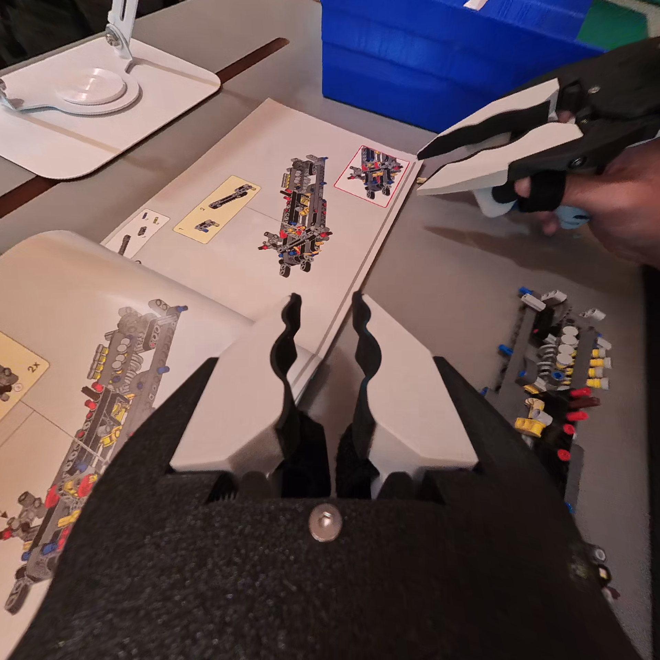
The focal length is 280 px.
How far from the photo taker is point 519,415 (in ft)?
0.636

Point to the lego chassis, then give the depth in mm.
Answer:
(557, 378), 174 mm

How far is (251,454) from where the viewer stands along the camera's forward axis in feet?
0.214

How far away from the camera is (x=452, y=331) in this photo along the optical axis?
0.218 meters

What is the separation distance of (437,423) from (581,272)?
0.965 ft

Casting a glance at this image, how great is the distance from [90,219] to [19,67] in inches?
9.50

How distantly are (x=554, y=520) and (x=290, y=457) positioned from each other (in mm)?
136

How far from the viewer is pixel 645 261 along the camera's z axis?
0.229m

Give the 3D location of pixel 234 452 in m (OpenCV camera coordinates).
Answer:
(-0.022, 0.029, 0.065)

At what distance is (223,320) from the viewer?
17.9cm

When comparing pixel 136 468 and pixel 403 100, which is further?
pixel 403 100

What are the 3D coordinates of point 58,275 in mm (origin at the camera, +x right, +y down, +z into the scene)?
(-165, -33, 168)

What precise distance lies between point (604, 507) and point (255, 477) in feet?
0.771

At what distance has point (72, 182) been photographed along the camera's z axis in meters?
0.238

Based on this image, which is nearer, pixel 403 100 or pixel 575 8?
pixel 403 100

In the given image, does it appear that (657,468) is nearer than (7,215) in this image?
Yes

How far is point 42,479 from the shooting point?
5.66 inches

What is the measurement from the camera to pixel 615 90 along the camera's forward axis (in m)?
0.172
